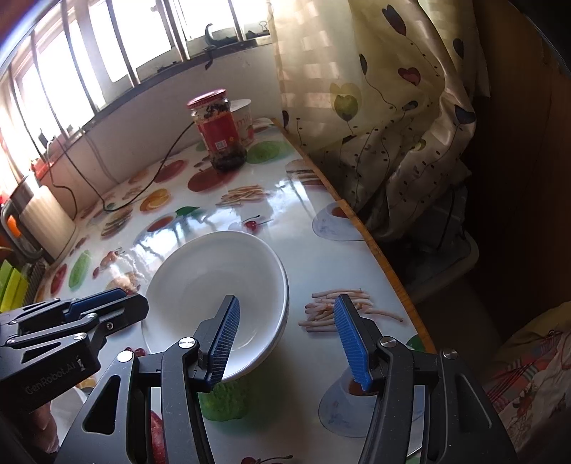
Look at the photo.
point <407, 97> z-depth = 306 mm
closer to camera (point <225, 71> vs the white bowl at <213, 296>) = the white bowl at <213, 296>
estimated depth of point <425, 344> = 131 mm
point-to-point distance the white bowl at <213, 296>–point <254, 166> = 247 mm
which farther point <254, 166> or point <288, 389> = point <254, 166>
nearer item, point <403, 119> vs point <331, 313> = point <331, 313>
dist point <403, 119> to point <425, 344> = 389 mm
